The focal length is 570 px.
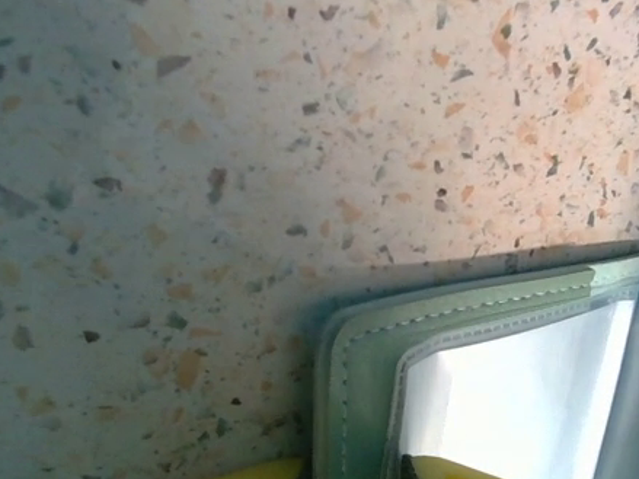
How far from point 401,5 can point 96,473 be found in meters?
0.072

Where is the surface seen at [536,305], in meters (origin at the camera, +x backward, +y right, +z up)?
(-0.098, 0.038, -0.012)

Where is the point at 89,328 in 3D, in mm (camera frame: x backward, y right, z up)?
(-67, -27, -10)

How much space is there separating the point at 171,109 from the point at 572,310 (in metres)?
0.080

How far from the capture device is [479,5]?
79mm

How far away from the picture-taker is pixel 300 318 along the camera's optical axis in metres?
0.081

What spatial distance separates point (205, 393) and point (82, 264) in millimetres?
25

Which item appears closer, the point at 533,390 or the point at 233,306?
the point at 233,306

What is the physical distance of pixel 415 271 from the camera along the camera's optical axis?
0.290ft

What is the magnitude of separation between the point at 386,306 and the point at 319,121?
0.028 metres

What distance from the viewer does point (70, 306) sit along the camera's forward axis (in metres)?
0.065

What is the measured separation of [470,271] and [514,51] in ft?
0.114

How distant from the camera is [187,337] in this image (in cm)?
7.3

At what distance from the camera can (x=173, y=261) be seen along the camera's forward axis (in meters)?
0.070

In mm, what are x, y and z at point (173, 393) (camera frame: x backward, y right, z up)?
(-75, -19, -20)

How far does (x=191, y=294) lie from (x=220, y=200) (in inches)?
0.49

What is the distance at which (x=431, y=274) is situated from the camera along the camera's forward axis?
0.090 meters

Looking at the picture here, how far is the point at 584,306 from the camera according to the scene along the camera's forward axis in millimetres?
105

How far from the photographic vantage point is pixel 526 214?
0.316 ft

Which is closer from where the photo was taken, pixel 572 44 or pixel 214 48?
pixel 214 48

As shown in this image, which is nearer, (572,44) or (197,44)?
(197,44)
